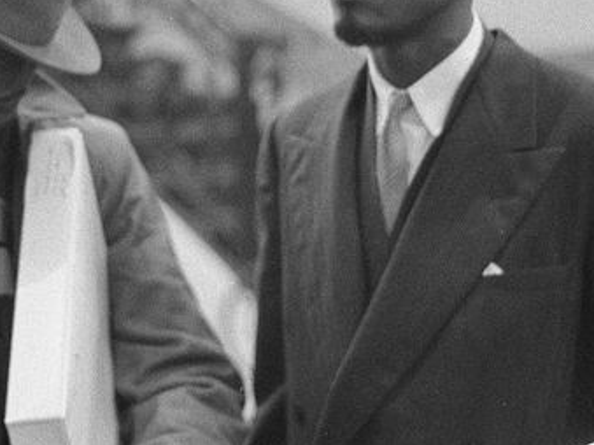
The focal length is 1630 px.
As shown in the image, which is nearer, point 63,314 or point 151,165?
point 63,314

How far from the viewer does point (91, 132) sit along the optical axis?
1797 millimetres

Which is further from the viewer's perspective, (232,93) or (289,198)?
(232,93)

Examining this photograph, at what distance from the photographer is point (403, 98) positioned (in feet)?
5.83

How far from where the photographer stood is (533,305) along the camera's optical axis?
1685mm

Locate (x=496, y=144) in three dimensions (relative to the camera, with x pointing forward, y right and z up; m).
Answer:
(1.73, 0.21, 0.08)

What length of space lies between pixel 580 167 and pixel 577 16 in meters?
2.35

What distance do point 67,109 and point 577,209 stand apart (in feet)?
1.85

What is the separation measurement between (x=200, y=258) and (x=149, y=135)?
0.56m

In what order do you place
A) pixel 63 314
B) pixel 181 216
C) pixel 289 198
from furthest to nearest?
1. pixel 181 216
2. pixel 289 198
3. pixel 63 314

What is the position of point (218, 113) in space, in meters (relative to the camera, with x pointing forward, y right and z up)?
(5.47, -0.26, 0.37)

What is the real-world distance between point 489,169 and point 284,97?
356cm

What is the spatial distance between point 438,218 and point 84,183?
371 millimetres

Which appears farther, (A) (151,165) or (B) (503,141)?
(A) (151,165)

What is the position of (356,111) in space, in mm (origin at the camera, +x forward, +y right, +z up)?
(1829, 67, 125)

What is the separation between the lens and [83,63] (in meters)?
1.81

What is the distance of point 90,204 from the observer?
5.56ft

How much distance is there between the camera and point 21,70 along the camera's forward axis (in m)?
1.70

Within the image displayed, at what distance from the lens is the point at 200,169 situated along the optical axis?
17.6ft

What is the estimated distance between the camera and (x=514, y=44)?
1.79 m

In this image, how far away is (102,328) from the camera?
1.69 meters

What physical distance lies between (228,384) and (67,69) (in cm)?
39

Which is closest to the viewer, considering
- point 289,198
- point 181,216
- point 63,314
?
point 63,314
